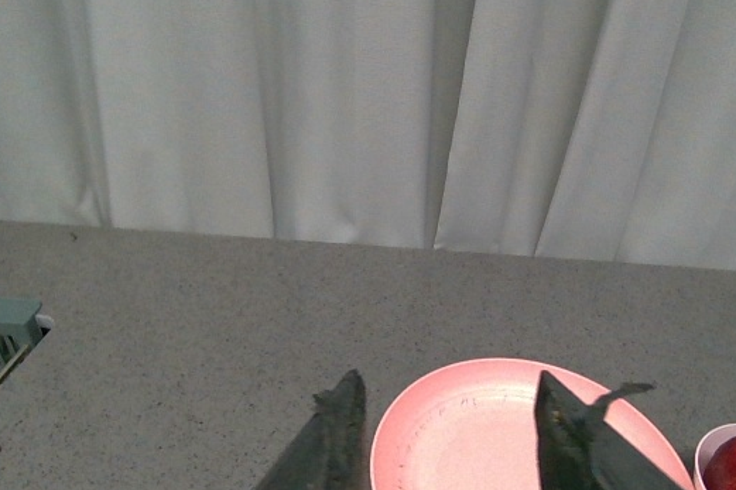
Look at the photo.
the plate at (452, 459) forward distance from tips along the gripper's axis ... 22.4 centimetres
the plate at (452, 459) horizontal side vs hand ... right
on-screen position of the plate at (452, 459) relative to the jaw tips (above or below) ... below
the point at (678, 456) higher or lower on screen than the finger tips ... lower
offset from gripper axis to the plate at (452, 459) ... right: 3.7 centimetres, down: 26.0 centimetres
